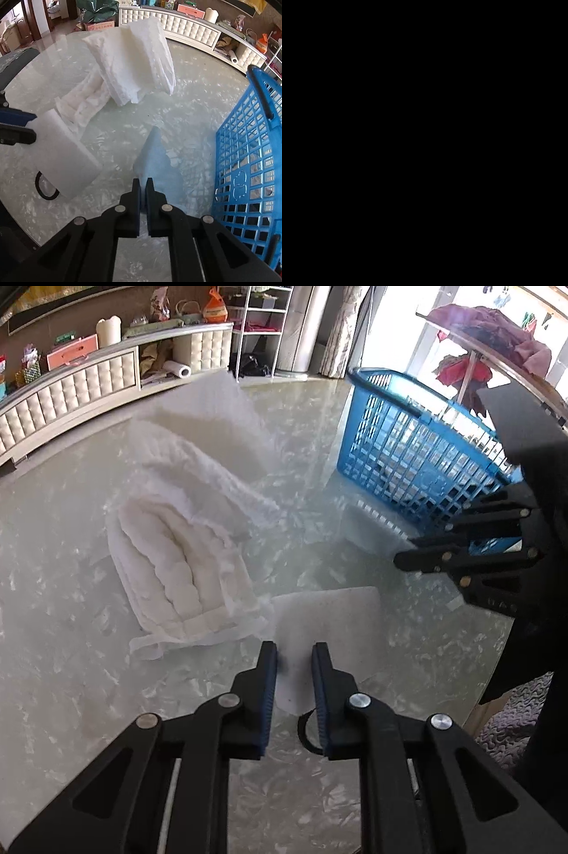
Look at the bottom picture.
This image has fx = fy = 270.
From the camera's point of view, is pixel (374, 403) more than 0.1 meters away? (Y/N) Y
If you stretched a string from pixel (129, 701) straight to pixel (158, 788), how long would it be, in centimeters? About 13 centimeters
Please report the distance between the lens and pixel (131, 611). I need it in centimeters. About 19 centimeters
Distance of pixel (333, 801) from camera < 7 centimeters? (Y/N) N
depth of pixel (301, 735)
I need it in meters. About 0.16 meters
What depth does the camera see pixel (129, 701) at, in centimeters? About 15 centimeters
